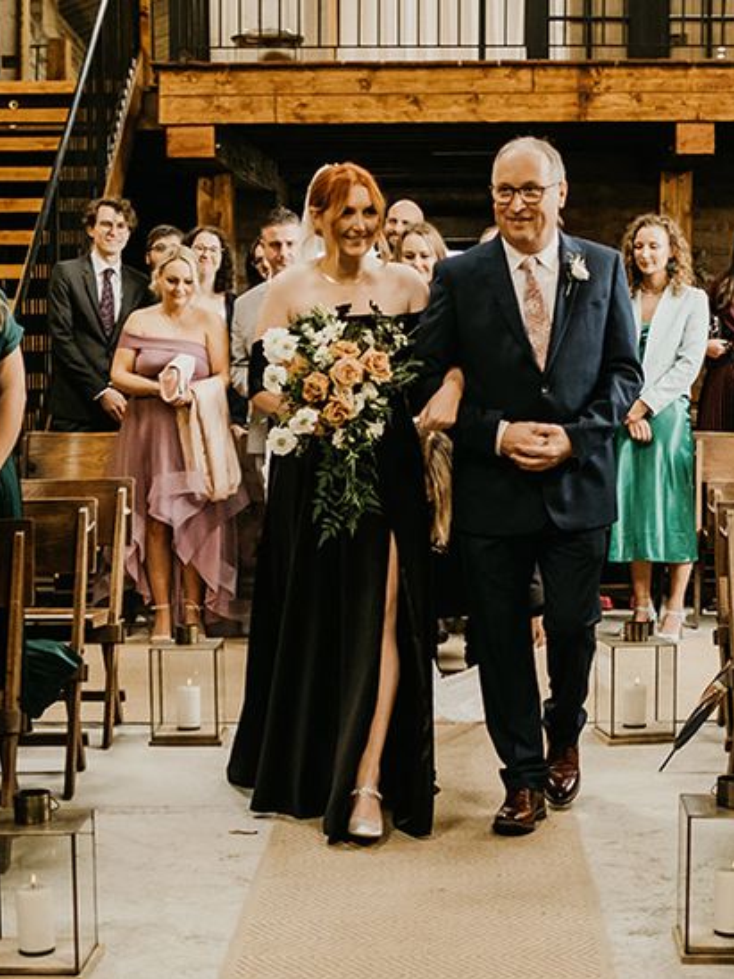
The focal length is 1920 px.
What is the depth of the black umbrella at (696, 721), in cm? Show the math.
Edge pixels: (726, 670), (661, 772)
Real size ≈ 36.4 cm
Size in pixels = √((726 - 661)² + (772 - 670)²) = 121 px
Distance = focal length · real size / size in pixels = 1920 · 36.4 / 121 = 577.6 cm
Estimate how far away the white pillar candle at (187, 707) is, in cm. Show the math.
Edge pixels: (189, 678), (190, 731)
Real size ≈ 19.2 cm
Size in pixels = √((190 - 189)² + (731 - 678)²) = 53 px
Distance = focal length · real size / size in pixels = 1920 · 19.2 / 53 = 695.5 cm
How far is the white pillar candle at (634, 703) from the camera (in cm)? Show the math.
Edge pixels: (635, 676), (634, 730)
Real size ≈ 19.2 cm
Size in pixels = √((635 - 634)² + (730 - 676)²) = 54 px
Distance = focal length · real size / size in pixels = 1920 · 19.2 / 54 = 682.7 cm
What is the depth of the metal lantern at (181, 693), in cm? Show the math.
Edge pixels: (185, 643), (185, 746)
Real size ≈ 37.5 cm
Size in pixels = 746 - 643 = 103 px
Distance = focal length · real size / size in pixels = 1920 · 37.5 / 103 = 699.0 cm
